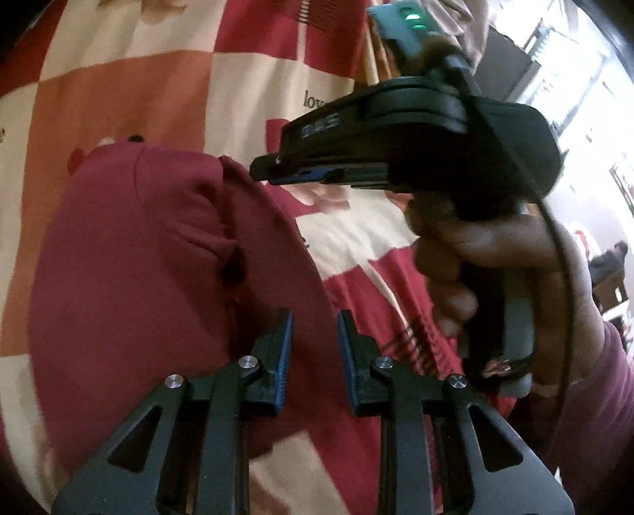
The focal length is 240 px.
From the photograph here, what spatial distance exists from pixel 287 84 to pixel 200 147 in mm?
150

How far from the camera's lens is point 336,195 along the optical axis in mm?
333

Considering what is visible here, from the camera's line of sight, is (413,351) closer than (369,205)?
Yes

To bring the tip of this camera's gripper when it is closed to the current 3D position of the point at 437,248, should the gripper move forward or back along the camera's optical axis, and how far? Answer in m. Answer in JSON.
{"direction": "back", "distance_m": 0.024}

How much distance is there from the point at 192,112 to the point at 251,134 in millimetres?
83

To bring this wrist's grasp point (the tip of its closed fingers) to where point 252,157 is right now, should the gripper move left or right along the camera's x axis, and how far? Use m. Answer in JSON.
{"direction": "left", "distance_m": 0.077}

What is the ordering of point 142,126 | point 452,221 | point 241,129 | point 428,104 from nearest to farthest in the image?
point 428,104, point 452,221, point 142,126, point 241,129

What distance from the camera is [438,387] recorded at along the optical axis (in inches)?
2.73

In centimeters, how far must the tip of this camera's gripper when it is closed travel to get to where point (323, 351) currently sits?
3.7

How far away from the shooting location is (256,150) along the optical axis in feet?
0.935

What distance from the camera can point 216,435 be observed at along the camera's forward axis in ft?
0.150

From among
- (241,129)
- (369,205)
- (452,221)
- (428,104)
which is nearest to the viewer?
(428,104)

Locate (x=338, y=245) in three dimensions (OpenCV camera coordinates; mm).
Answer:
(27, -17, 265)

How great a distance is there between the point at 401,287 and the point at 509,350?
0.161 meters

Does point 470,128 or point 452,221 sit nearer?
point 470,128

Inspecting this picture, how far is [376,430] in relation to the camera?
15.0cm

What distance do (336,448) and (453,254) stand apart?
14.5 cm

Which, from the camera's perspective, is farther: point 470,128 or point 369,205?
point 369,205

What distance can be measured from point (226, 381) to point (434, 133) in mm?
105

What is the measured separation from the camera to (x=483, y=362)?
0.095 m

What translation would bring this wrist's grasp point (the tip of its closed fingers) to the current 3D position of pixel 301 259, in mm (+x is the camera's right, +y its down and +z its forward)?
(-9, -35, 52)

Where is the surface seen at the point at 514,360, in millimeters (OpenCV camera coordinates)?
(100, 50, 84)

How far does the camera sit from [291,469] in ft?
0.379

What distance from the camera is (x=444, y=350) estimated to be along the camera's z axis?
0.734 feet

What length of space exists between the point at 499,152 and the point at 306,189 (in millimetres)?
274

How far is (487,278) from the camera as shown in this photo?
0.309ft

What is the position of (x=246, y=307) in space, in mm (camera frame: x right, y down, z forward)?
(-44, 30, 152)
